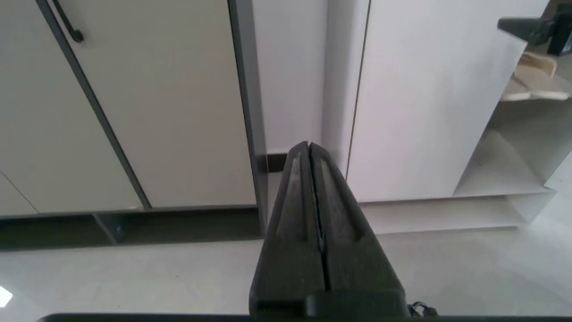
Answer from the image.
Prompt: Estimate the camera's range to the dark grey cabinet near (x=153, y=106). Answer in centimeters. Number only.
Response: 50.7

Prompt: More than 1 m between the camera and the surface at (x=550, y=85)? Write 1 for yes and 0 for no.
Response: 0

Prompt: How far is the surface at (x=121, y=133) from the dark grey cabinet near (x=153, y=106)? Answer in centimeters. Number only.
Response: 8.6

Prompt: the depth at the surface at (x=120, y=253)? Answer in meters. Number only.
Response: 0.763

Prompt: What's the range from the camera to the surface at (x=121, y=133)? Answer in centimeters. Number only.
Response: 53.1

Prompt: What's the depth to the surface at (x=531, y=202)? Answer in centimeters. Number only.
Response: 75.9

